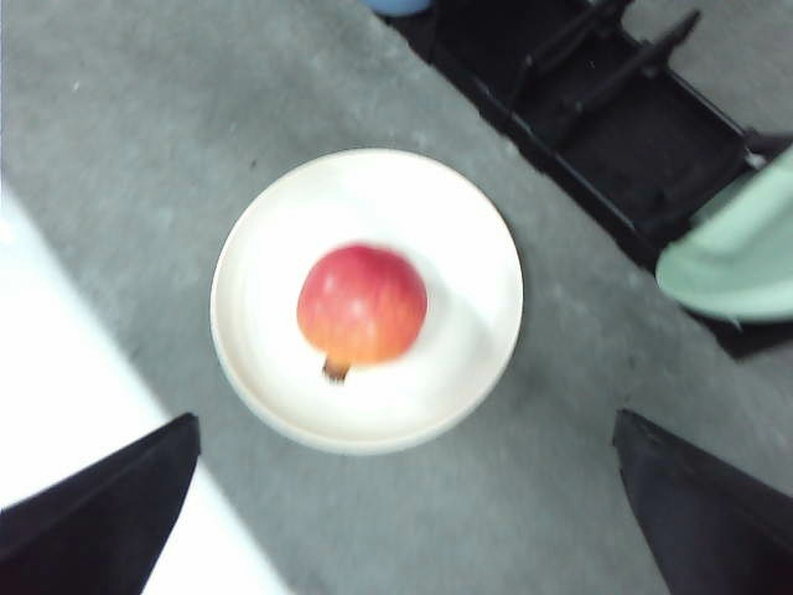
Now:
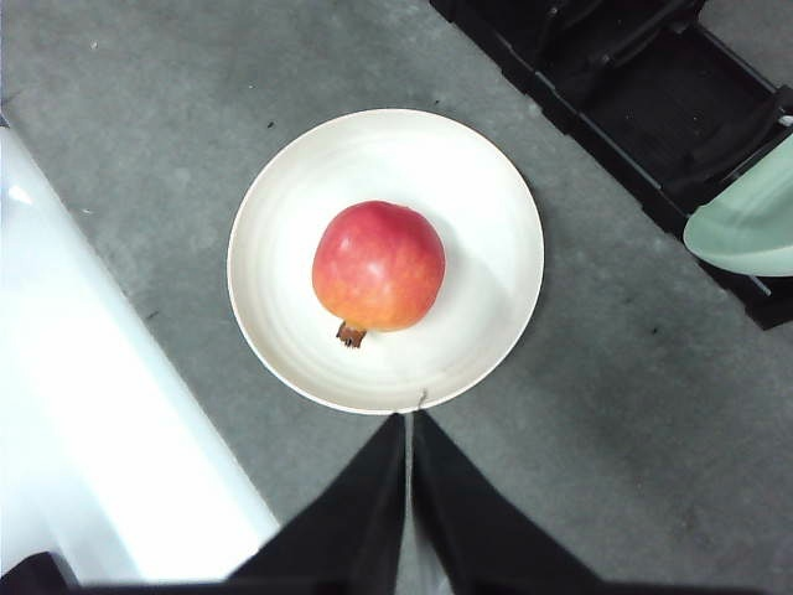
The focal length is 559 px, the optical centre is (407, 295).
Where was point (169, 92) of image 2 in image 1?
[152, 132]
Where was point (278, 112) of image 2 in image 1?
[260, 152]
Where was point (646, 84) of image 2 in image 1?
[616, 125]
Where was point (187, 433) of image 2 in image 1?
hidden
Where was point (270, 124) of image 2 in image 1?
[253, 164]
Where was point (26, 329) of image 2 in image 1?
[8, 370]
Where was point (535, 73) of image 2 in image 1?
[512, 117]
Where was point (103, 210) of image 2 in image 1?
[86, 249]
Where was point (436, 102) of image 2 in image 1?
[417, 142]
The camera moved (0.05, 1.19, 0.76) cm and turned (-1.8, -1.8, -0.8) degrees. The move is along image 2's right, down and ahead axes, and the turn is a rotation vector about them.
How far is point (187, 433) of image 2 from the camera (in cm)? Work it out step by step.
Same point in image 1: hidden, so can't triangulate
Depth by eye ≈ 36.3 cm
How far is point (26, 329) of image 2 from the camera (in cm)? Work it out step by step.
Same point in image 1: (8, 370)
Lens distortion: small
Corrected for the turn = (8, 370) rotated by (1.8, 1.8, 0.8) degrees = (34, 345)
Shift in y = 345 − 329 = 16 px
Pixels from centre = 345 − 295 = 50 px
Depth = (focal length × move down − pixels from centre × move ahead) ÷ shift = (559 × 1.19 − 50 × 0.76) ÷ 16 = (665.21 − 38) ÷ 16 = 627.21 ÷ 16 = 39.2 cm
